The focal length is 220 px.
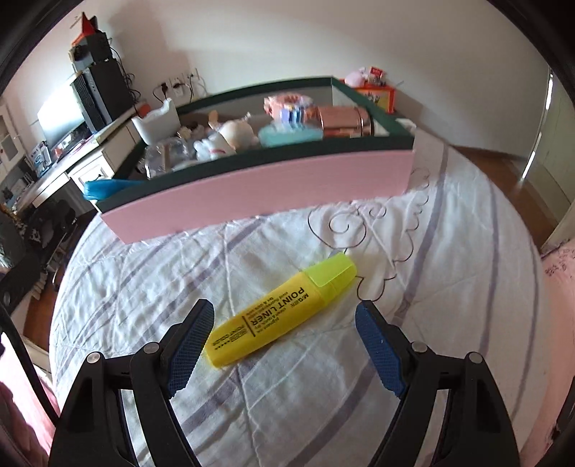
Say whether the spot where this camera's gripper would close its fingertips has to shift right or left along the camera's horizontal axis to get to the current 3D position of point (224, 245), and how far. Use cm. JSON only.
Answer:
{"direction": "left", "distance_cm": 4.7}

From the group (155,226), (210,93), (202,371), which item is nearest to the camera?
(202,371)

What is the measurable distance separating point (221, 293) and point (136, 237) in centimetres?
11.9

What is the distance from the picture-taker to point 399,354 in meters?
0.066

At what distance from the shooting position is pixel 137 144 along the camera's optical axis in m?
0.213

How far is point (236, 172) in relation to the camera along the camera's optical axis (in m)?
0.147

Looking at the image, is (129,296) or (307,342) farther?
(129,296)

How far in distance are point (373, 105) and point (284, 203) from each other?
14.3 centimetres

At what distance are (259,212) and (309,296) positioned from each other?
0.088 m

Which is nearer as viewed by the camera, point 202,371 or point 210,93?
point 202,371

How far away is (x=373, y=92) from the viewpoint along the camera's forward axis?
35.14 inches

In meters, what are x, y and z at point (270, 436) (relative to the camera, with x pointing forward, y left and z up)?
(0.085, 0.007, -0.101)

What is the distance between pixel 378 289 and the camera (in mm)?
128

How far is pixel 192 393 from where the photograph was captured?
0.102m

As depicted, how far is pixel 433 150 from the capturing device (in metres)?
0.208

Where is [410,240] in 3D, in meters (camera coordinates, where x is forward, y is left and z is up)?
(0.144, -0.093, 0.004)

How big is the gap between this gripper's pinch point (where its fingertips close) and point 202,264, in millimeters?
72

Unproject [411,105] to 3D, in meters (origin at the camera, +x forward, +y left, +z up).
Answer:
(1.100, -0.881, 0.968)

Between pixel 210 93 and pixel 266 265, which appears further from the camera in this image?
pixel 210 93

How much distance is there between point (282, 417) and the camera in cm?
9.2

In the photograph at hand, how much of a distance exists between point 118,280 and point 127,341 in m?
0.063

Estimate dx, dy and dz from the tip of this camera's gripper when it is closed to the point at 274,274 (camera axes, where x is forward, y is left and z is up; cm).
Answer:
(1.7, 0.7, 1.8)

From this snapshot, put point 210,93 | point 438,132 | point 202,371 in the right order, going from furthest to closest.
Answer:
point 438,132
point 210,93
point 202,371

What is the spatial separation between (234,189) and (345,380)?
5.74 inches

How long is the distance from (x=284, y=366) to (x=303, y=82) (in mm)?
365

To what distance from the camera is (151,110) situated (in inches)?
38.51

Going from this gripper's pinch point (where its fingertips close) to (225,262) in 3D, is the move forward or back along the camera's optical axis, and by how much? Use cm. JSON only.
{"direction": "forward", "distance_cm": 2.8}
